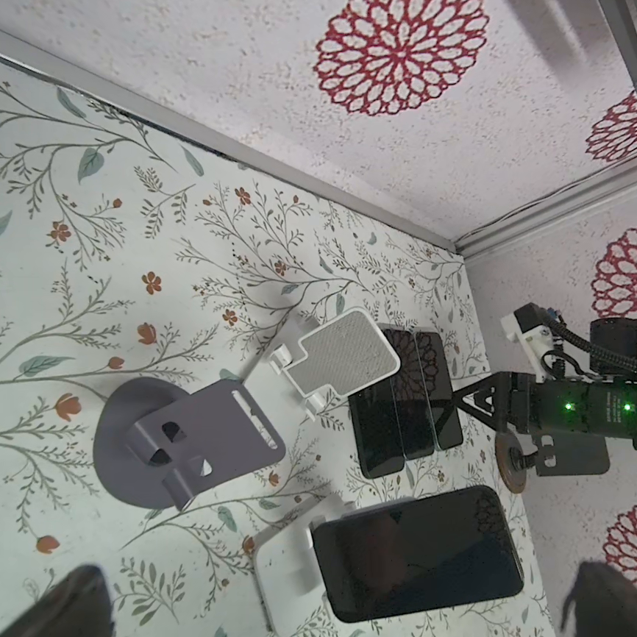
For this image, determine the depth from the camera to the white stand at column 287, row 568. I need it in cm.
39.1 cm
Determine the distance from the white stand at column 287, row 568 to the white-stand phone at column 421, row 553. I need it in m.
0.110 m
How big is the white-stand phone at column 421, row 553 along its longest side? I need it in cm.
14.6 cm
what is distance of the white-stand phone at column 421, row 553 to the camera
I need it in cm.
35.6 cm
